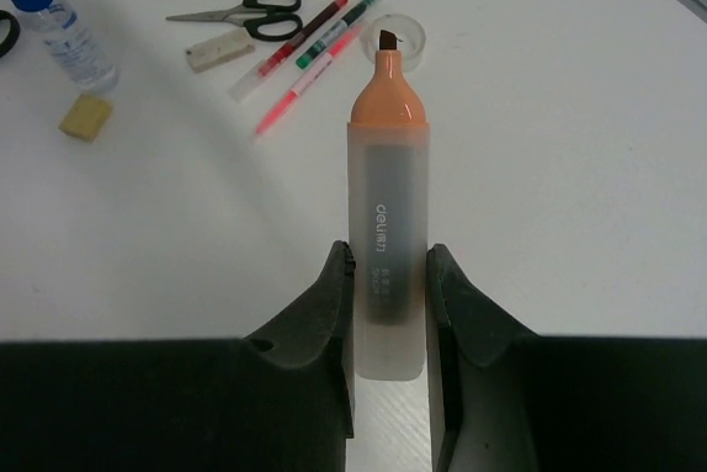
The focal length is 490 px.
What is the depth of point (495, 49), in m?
0.44
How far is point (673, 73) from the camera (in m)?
0.46
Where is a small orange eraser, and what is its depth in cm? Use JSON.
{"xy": [83, 122], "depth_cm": 36.1}
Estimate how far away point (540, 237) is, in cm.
37.7
